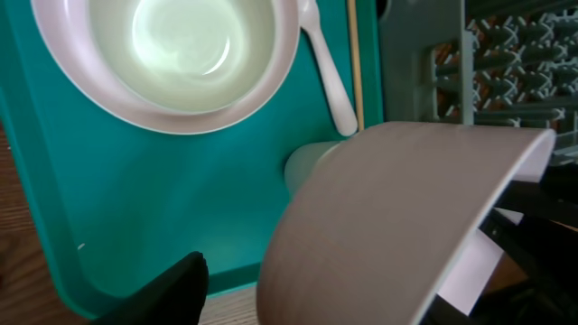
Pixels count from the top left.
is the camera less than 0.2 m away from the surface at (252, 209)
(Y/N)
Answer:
N
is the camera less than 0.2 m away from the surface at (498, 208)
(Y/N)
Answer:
Y
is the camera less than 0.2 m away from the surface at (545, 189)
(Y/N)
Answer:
Y
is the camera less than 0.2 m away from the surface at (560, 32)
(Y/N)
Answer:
N
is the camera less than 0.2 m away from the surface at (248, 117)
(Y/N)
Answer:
N
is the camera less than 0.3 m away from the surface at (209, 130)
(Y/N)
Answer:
Y
